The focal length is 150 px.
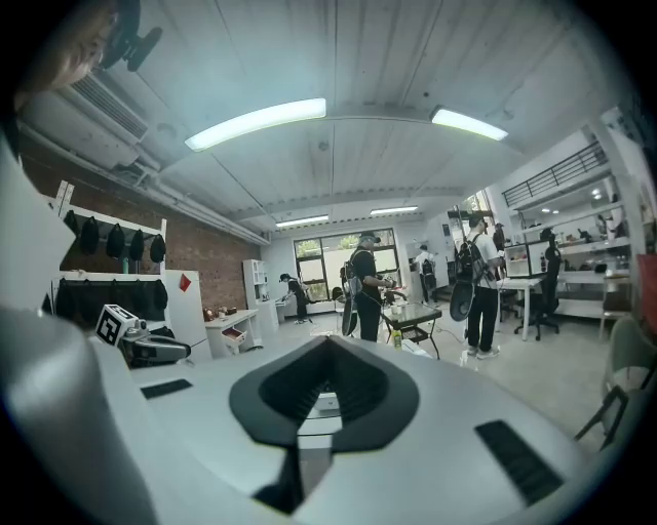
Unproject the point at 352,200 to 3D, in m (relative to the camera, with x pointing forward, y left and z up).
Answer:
(3.036, -0.476, 1.235)

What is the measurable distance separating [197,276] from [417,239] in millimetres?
5254

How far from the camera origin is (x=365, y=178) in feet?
8.53

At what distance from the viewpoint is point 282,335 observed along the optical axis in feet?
10.36

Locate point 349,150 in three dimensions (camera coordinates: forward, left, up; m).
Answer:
(1.839, -0.274, 1.504)

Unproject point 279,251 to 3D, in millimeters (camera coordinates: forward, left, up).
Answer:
(4560, 1501, 271)

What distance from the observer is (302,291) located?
406.1 centimetres

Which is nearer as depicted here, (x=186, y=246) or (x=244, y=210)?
(x=186, y=246)

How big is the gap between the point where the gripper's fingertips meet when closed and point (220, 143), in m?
1.68

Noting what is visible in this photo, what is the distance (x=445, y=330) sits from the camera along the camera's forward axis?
7.184 ft

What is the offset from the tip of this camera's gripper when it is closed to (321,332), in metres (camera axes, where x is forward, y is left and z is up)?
(3.022, 0.154, -1.488)

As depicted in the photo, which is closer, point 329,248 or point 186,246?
point 186,246

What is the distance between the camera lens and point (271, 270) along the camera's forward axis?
14.844 ft

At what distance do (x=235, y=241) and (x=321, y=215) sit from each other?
2192 millimetres

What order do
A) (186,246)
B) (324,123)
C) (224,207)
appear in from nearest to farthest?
(324,123) → (186,246) → (224,207)

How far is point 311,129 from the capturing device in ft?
4.68

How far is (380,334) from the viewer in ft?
8.55

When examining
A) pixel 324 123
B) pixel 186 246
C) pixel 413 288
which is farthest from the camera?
pixel 413 288

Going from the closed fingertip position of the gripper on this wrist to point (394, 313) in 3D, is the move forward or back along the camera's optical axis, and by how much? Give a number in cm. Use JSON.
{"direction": "forward", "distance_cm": 174.2}

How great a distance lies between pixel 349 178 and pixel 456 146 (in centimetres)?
184.5

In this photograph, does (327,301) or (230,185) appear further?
(327,301)

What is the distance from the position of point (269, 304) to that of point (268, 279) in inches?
47.02

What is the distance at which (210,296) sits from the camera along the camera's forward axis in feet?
7.80

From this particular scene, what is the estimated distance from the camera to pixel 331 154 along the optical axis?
1.89m

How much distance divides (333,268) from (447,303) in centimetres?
326.6

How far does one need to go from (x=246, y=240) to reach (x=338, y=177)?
2992 mm

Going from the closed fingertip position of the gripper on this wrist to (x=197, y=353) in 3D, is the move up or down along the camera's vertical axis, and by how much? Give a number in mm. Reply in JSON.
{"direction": "down", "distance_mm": 999}
